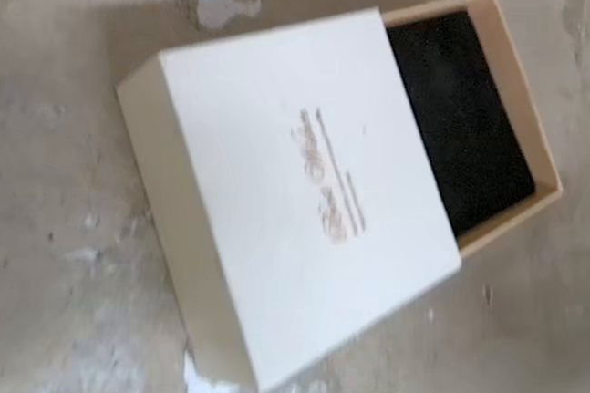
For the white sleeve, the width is 0.094 m.
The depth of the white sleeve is 0.185 m.
